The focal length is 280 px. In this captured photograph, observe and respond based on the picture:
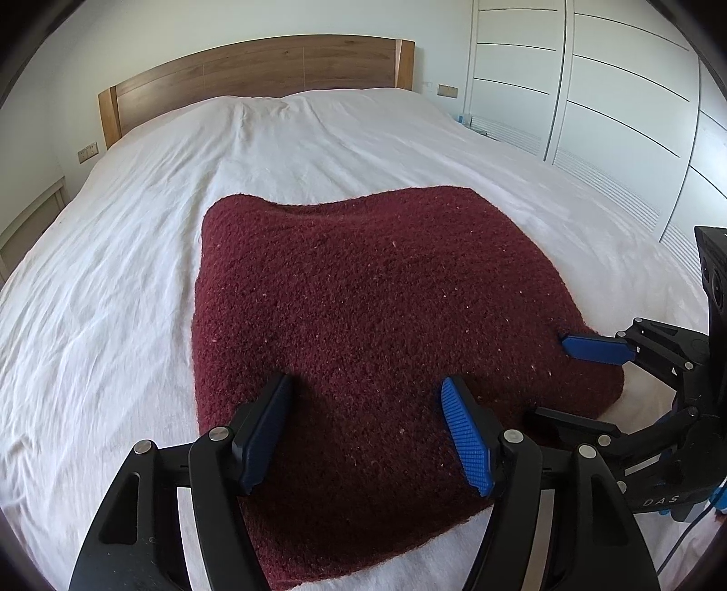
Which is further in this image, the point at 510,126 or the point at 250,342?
the point at 510,126

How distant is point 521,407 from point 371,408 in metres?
0.077

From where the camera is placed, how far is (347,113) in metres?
0.785

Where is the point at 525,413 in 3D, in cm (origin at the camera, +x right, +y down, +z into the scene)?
(8.1, 5.5, 11.7)

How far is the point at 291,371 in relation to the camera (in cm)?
11.3

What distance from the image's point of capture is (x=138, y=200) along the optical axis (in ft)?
1.202

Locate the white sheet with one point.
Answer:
[113,273]

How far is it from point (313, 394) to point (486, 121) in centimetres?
202.9

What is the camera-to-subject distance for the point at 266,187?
36.5 cm

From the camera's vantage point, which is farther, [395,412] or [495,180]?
[495,180]

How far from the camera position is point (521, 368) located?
12.4 cm

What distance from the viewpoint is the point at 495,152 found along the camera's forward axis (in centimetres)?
61.9

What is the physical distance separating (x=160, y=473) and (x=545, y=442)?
0.166 m

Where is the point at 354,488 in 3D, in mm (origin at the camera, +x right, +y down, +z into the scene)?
(-4, 69, 89)

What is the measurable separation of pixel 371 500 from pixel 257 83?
5.312 ft

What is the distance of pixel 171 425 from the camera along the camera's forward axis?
146 millimetres

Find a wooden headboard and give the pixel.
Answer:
[254, 63]

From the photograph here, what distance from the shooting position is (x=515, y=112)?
122.2 centimetres

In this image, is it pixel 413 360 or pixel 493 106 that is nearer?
pixel 413 360

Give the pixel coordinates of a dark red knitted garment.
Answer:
(363,308)
